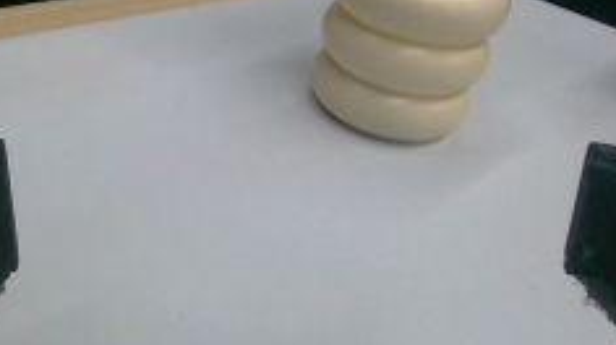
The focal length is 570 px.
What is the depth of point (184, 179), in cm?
29.5
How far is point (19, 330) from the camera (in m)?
0.21
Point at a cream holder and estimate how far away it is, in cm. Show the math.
Pixel: (403, 58)
Endpoints: (325, 26), (486, 60)
Apparent size = sqrt((486 - 325)^2 + (60 - 26)^2) = 165 px
Real size: about 9.5 cm
Distance from the camera = focal length * real size / apparent size = 570 * 9.5 / 165 = 32.8 cm
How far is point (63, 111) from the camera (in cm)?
33.2
